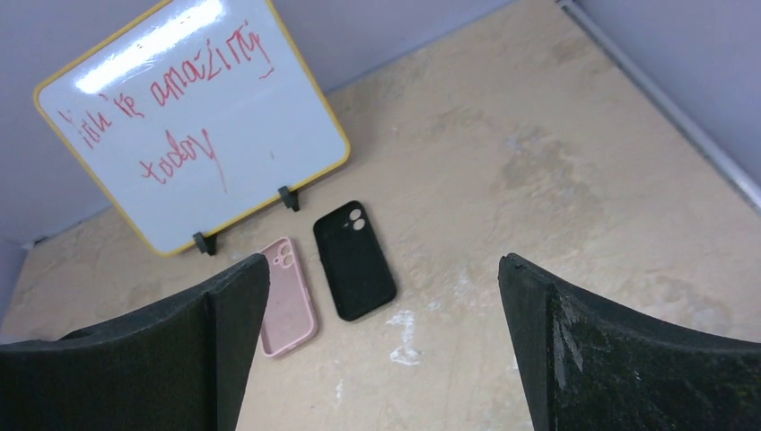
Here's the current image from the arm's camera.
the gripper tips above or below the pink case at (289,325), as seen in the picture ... above
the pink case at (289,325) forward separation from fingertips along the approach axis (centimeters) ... 11.6
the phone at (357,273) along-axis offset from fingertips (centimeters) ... 16.3
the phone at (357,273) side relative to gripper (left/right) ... left
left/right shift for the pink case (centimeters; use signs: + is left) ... 11.8
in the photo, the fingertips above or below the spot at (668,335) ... above
